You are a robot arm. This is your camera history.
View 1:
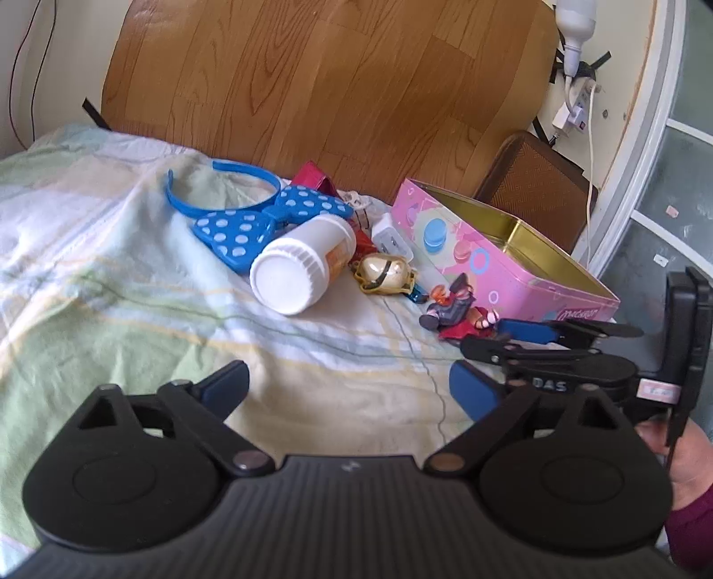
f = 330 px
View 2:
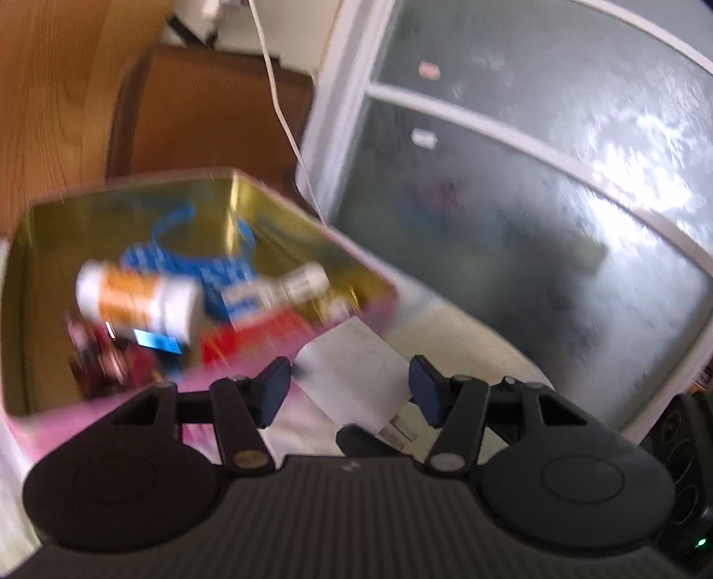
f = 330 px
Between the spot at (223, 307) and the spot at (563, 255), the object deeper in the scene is the spot at (563, 255).
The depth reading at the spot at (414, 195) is 21.0 in.
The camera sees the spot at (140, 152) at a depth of 14.4 in.
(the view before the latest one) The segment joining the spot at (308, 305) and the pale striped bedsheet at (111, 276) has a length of 5.7 in.
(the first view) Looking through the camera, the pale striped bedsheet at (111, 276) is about 7.4 in away.
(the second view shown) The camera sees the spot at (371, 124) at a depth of 21.2 in.
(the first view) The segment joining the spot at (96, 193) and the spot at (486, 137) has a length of 24.8 in.
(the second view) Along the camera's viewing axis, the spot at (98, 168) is 13.2 in out.
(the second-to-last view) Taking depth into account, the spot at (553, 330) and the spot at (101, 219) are 16.9 in apart.
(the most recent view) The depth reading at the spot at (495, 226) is 18.2 in.
